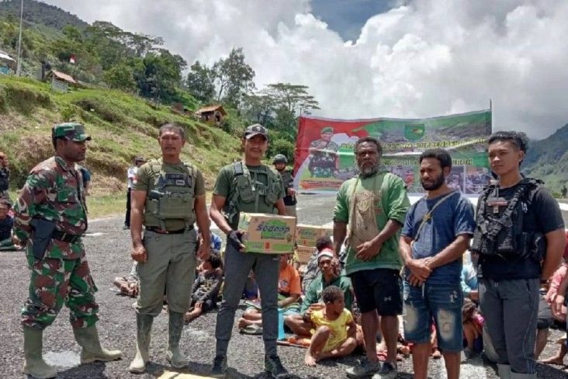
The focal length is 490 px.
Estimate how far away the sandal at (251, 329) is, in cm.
537.5
